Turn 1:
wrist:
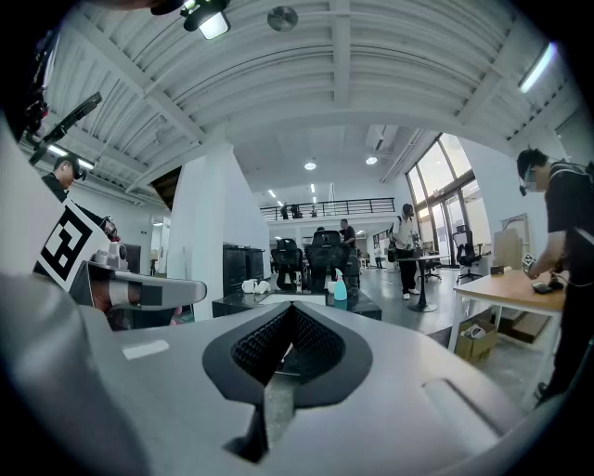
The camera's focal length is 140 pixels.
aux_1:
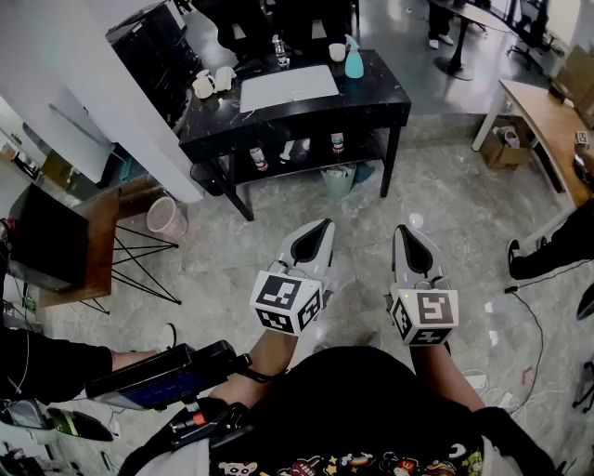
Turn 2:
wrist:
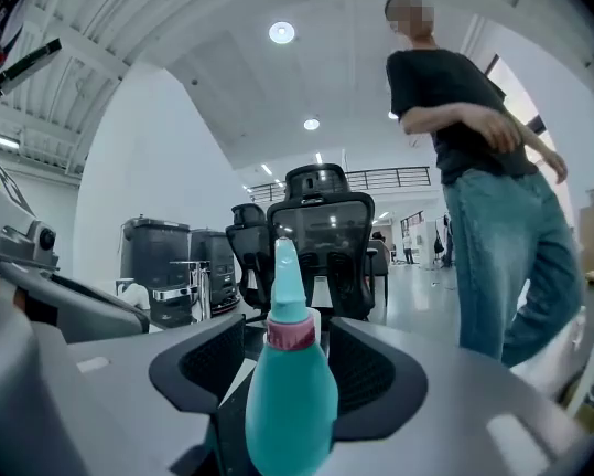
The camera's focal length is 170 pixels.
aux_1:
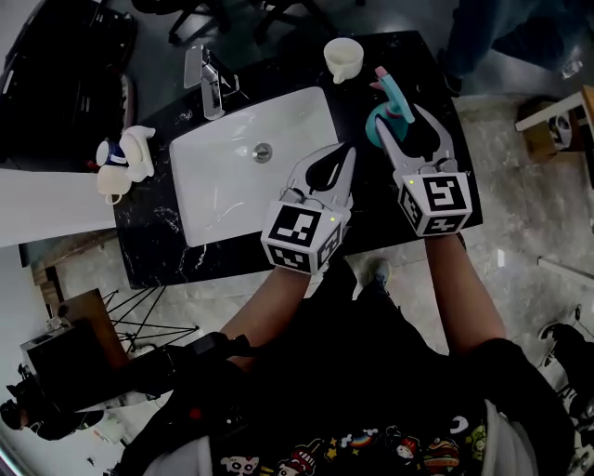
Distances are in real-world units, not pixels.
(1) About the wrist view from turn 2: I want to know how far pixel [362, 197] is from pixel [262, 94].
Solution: ~18.4 ft
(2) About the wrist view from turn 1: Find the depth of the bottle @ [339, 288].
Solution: ~2.8 ft
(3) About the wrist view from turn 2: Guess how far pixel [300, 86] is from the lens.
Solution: ~12.7 ft
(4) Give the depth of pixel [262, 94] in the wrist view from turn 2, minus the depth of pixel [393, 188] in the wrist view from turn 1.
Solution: -6.2 ft
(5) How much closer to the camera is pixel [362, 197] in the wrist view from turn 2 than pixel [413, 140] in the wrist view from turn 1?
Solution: 8.5 ft
